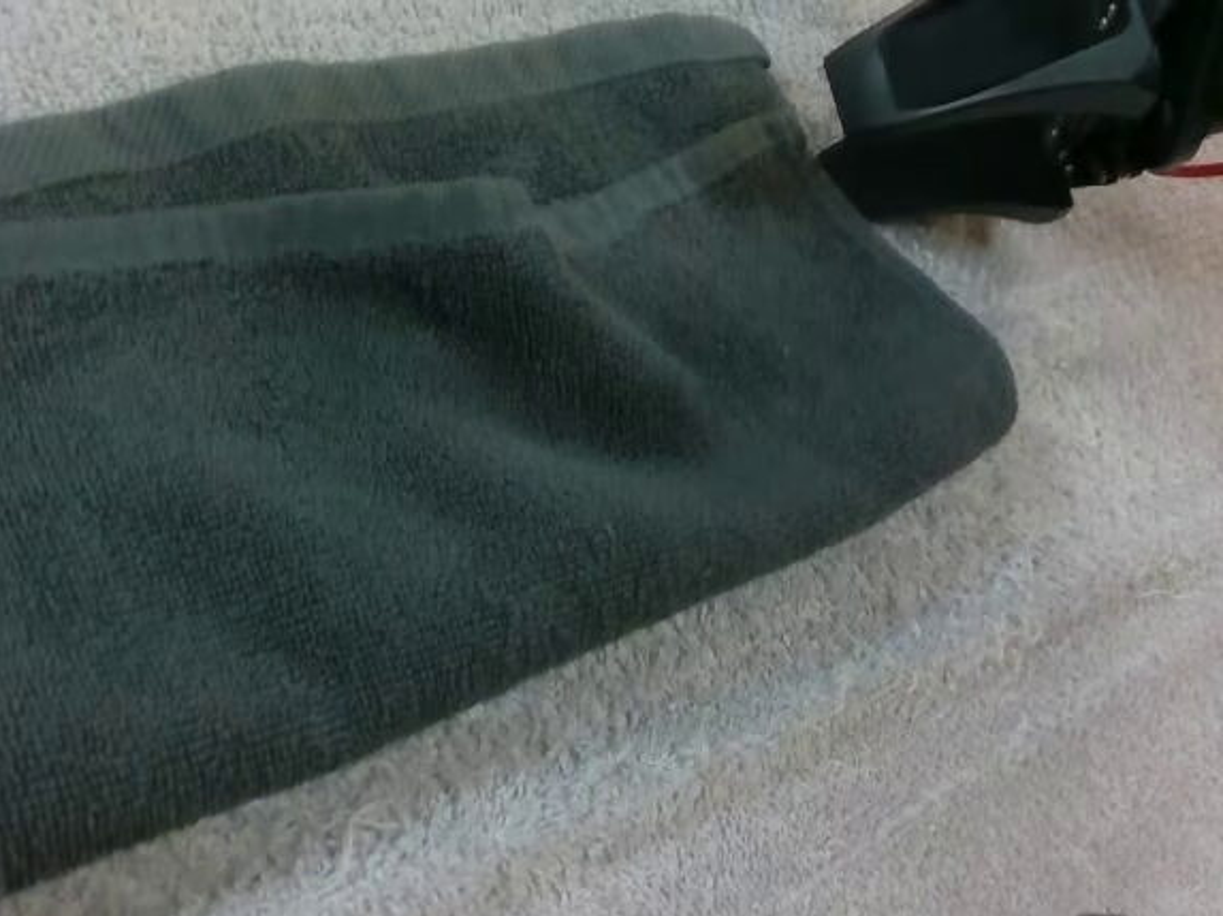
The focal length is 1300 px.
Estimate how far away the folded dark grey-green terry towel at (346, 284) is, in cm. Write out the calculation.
Real span: about 14.7 cm
Endpoints: (263, 64), (499, 689)
Span in the image = sqrt((499 - 263)^2 + (689 - 64)^2) = 668 px
Distance = focal length * real span / span in the image = 1300 * 14.7 / 668 = 28.6 cm
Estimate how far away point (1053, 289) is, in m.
0.402
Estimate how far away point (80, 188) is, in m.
0.259
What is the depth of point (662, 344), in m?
0.314
